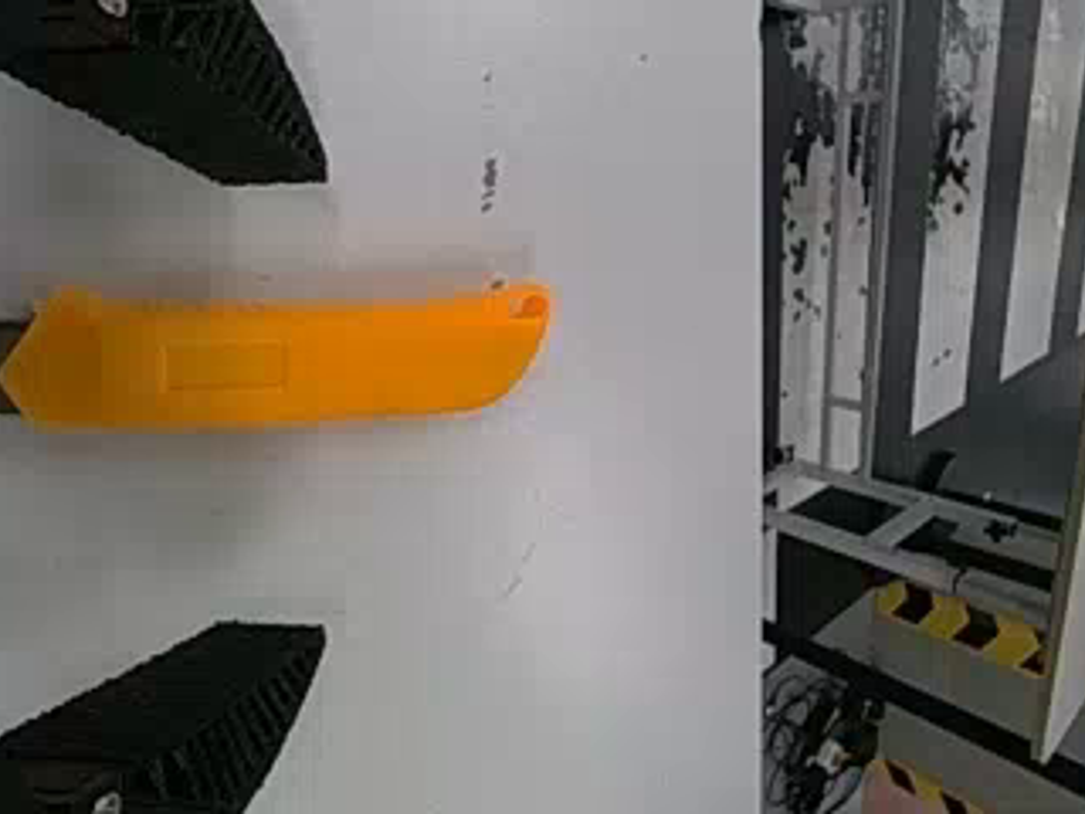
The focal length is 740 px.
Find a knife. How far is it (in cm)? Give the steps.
Pixel: (289, 361)
Opposite edges: (4, 360), (540, 352)
Apparent size = sqrt((540 - 4)**2 + (360 - 352)**2) = 536 px
Physical size ~ 12.2 cm
Distance = focal length * physical size / apparent size = 740 * 12.2 / 536 = 16.8 cm
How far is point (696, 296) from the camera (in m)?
0.292
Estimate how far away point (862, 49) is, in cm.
165.7
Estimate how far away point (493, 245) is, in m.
0.224
